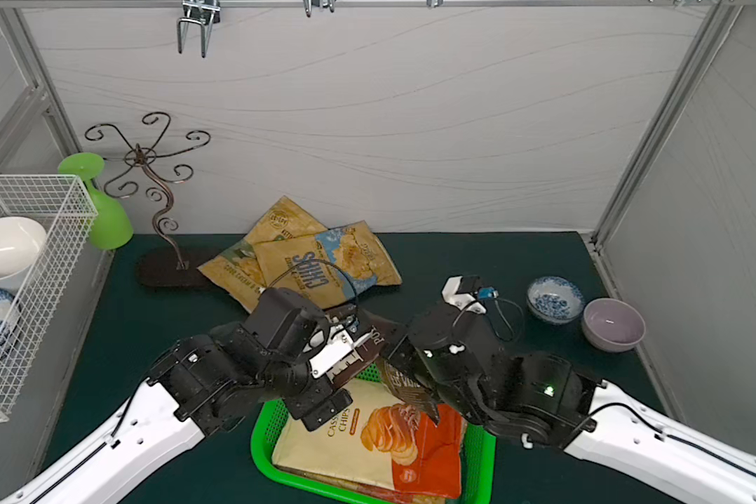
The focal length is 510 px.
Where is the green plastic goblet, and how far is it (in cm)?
(113, 229), 97.7 cm
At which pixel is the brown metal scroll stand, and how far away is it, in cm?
(164, 271), 115.0 cm
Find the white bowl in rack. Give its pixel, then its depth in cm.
(2, 249), 73.0 cm
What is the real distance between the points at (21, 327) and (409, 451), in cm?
59.0
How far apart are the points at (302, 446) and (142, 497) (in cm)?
40.9
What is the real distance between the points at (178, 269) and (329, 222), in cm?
36.7
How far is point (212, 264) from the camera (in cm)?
115.1
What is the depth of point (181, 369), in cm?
47.2
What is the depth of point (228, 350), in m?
0.506
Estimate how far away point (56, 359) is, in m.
1.028
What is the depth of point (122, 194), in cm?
84.9
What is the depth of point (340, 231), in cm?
122.2
